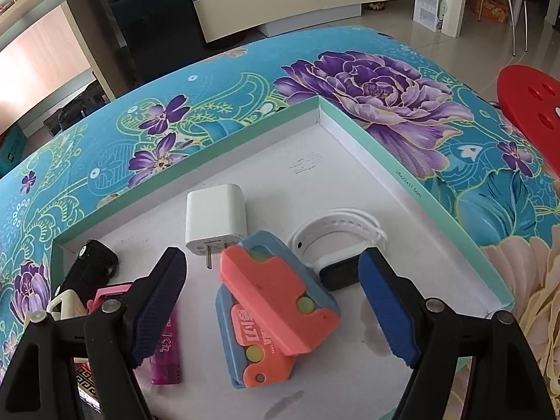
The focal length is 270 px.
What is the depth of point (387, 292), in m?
0.082
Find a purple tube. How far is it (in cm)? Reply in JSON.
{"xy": [168, 358], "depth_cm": 14.0}
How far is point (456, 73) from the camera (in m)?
0.989
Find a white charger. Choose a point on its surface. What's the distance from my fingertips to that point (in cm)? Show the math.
Where the fingertips would meet: pixel (272, 254), depth ≈ 12.9 cm
White charger: pixel (216, 214), depth ≈ 18.1 cm
Ahead = object depth - fingertip depth = 18.1 - 12.9 = 5.2 cm
Right of the fingertips ≈ -3.8 cm
Down from the fingertips ≈ -1.3 cm
Straight-line distance = sqrt(ahead^2 + right^2 + down^2) = sqrt(5.2^2 + (-3.8)^2 + (-1.3)^2) = 6.6 cm
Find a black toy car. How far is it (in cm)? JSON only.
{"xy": [93, 267], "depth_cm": 17.6}
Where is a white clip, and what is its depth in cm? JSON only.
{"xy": [66, 307], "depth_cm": 13.5}
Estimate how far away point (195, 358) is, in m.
0.146
